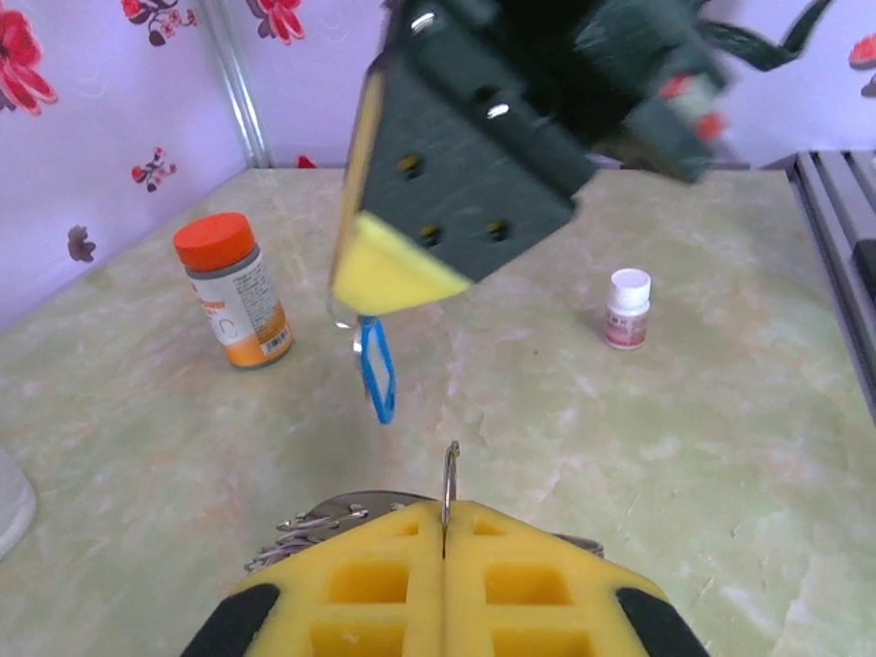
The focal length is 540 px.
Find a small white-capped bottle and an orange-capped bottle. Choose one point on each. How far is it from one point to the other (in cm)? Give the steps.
Small white-capped bottle: pixel (627, 308), depth ≈ 35.7 cm
Orange-capped bottle: pixel (216, 247), depth ≈ 35.5 cm
Difference in the image plane ≈ 27.5 cm
Depth difference = 35.7 - 35.5 = 0.2 cm
Distance = √(difference in the image plane² + depth difference²) = √(27.5² + 0.2²) = 27.5 cm
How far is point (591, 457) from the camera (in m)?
0.31
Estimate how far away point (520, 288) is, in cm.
45.7
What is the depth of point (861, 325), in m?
0.36
